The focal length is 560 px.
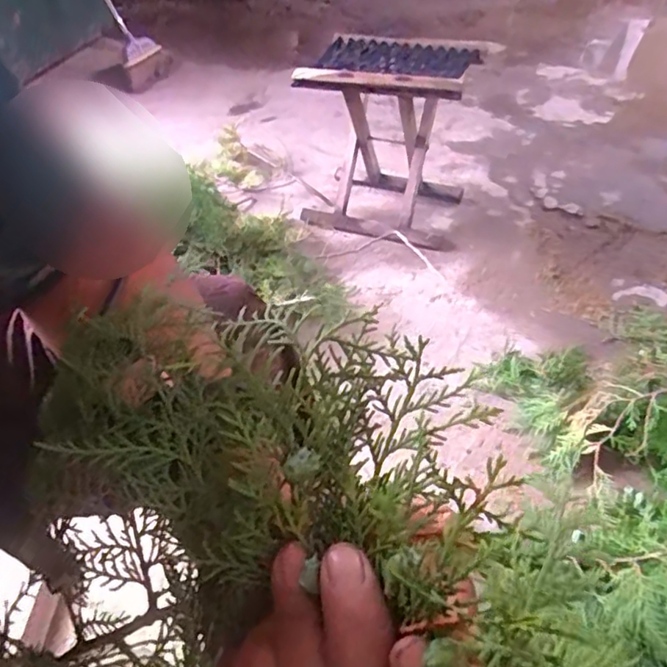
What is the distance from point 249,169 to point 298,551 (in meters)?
1.300

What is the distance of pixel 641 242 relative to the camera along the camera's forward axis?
3.907 ft

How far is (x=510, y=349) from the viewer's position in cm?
94.0

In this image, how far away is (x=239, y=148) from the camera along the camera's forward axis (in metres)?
1.395

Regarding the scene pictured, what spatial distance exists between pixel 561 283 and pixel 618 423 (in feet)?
1.313

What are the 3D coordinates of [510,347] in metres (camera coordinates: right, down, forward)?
(0.294, 0.023, 0.934)

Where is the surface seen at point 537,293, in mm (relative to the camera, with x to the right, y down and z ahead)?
(385, -76, 1059)

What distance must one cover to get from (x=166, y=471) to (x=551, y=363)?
2.661 ft

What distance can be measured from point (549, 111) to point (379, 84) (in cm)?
101.9

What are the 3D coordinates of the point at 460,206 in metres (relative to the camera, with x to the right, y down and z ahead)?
(0.299, -0.297, 1.315)

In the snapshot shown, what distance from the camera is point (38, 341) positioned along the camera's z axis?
1.088 feet

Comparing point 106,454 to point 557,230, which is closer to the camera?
point 106,454

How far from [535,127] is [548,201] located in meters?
0.533

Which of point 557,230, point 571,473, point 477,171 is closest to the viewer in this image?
point 571,473

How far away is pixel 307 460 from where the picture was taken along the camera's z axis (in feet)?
0.596

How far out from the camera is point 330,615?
0.159 m

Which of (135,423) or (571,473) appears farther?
(571,473)

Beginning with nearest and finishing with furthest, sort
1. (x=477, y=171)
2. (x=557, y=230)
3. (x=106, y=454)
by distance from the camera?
(x=106, y=454) < (x=557, y=230) < (x=477, y=171)

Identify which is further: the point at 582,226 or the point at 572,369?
the point at 582,226

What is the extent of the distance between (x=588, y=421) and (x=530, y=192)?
765 mm

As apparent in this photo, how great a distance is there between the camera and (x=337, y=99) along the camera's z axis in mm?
1679

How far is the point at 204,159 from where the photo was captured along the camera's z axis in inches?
56.15

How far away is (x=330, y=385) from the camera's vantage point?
7.64 inches
